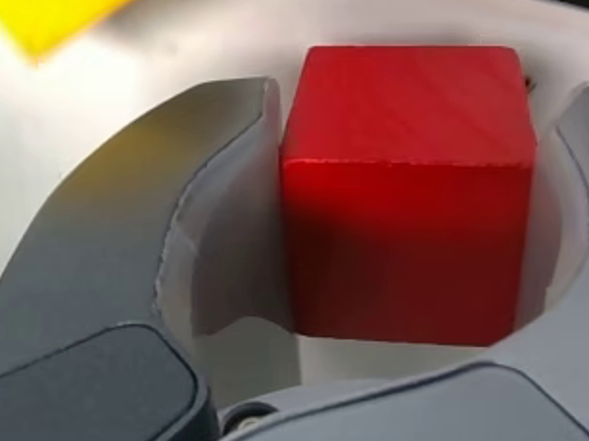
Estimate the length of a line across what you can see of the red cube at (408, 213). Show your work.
True size ~ 5.5 cm
Edge pixels: (408, 46), (408, 342)
Apparent size = 342 - 46 = 296 px
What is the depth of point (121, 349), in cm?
7.4
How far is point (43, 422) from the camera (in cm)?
6.8
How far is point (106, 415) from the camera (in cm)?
6.8
